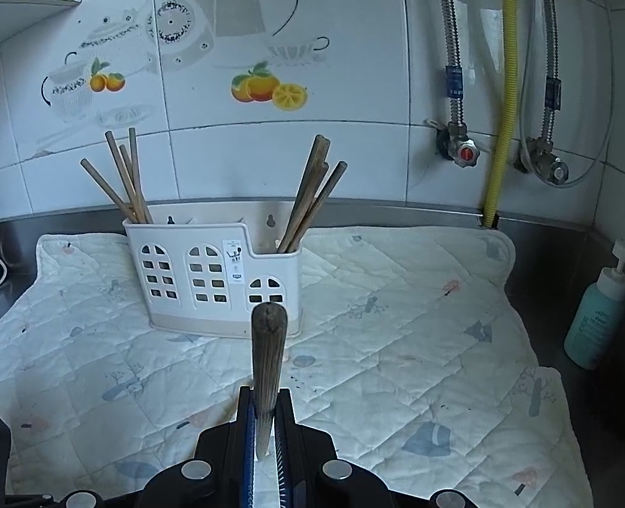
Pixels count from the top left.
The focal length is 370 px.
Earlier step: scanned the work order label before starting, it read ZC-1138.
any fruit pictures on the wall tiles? yes, there are
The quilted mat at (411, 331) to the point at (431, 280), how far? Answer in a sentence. Measured in 3D, the distance from the quilted mat at (411, 331) to the point at (431, 280) is 10.6 centimeters.
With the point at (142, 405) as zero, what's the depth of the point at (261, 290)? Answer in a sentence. Along the optical axis, the point at (261, 290) lies beyond the point at (142, 405) by 7.7 centimeters.
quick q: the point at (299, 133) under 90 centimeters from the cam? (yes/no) Yes
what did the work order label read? ZC-1138
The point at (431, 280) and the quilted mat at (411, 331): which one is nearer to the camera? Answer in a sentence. Between the quilted mat at (411, 331) and the point at (431, 280), the nearer to the camera turns out to be the quilted mat at (411, 331).
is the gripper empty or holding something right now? holding something
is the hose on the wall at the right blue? no, it's yellow
